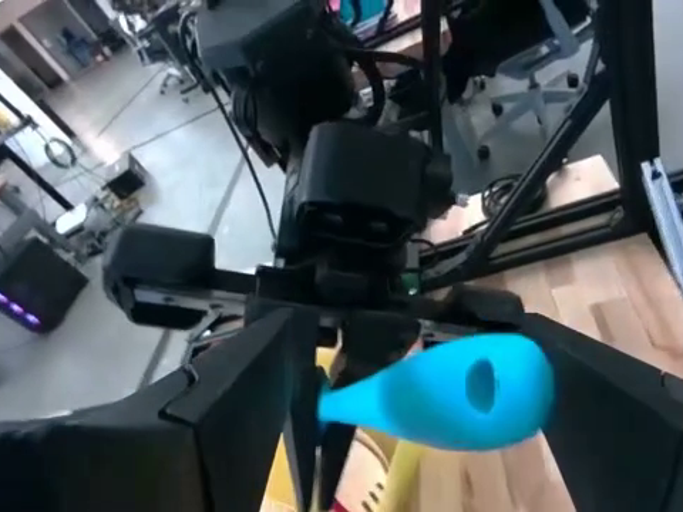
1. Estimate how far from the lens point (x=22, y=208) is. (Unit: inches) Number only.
139.8
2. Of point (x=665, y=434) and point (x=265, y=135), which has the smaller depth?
point (x=665, y=434)
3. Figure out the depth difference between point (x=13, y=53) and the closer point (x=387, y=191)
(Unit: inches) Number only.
193.7
